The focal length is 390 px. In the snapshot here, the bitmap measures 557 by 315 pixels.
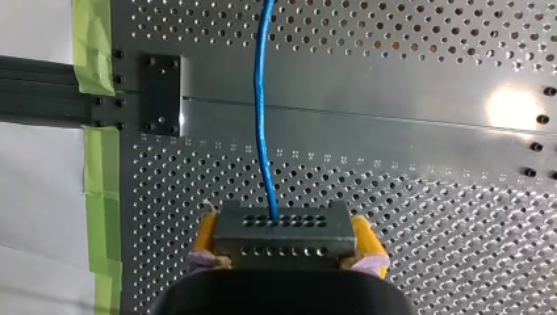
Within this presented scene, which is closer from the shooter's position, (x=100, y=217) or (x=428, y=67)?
(x=428, y=67)

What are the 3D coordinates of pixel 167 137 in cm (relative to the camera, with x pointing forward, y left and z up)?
(51.0, 14.5, 4.1)

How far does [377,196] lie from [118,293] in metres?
0.40

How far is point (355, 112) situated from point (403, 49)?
0.09m

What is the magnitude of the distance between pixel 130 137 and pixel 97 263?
19.8 centimetres

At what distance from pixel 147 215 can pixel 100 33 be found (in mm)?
240

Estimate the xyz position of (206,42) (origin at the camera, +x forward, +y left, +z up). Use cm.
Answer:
(47.4, 8.8, 15.1)

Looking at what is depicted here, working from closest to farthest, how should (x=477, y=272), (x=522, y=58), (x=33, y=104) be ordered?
1. (x=522, y=58)
2. (x=477, y=272)
3. (x=33, y=104)

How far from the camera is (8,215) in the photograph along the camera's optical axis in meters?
0.58

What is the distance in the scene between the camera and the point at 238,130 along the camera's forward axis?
493mm

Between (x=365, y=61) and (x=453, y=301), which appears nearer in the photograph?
(x=365, y=61)

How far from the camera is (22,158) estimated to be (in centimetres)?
55.6

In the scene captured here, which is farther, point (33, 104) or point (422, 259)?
point (33, 104)

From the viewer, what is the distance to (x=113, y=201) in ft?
1.79

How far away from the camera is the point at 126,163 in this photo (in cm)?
52.8

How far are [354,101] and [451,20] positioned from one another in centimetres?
13.1

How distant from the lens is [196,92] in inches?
19.31

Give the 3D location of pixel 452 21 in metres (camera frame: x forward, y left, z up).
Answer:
(0.426, -0.185, 0.158)

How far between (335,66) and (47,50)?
1.205 feet

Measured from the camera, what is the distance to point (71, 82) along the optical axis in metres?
0.52

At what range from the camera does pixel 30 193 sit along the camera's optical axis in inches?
22.35

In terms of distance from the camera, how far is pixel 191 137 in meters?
0.51

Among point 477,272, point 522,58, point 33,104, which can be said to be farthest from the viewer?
point 33,104
